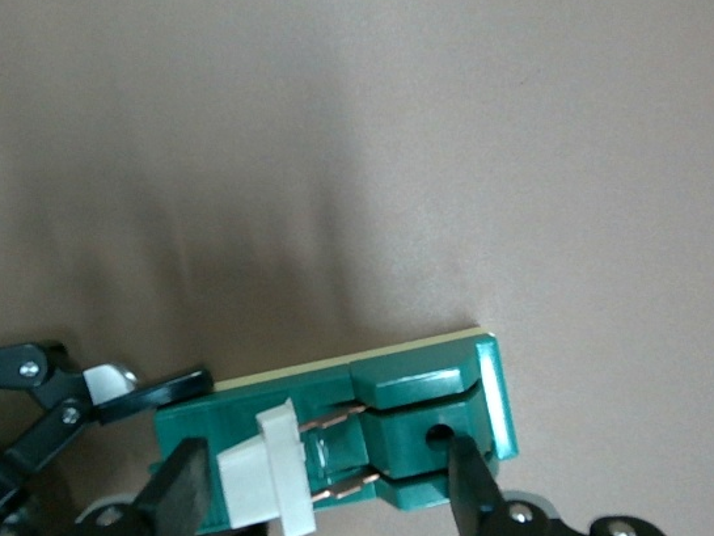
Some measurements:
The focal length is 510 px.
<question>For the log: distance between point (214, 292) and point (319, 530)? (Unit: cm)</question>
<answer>10.2</answer>
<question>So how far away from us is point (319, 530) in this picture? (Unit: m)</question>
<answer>0.197</answer>
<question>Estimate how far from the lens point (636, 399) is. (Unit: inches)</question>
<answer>7.9</answer>
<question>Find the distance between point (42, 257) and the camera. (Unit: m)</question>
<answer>0.192</answer>
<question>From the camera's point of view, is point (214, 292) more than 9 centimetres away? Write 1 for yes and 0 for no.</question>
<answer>1</answer>
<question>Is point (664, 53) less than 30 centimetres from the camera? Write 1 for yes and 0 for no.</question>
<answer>1</answer>
